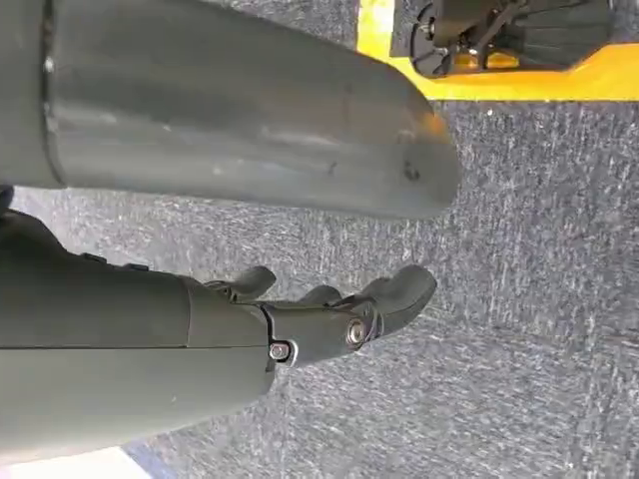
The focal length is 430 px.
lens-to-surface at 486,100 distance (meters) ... 0.62
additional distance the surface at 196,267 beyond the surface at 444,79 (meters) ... 0.44
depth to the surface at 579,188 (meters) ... 0.57
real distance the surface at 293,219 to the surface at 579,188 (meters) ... 0.51
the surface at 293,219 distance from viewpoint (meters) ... 0.88
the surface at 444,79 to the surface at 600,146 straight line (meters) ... 0.23
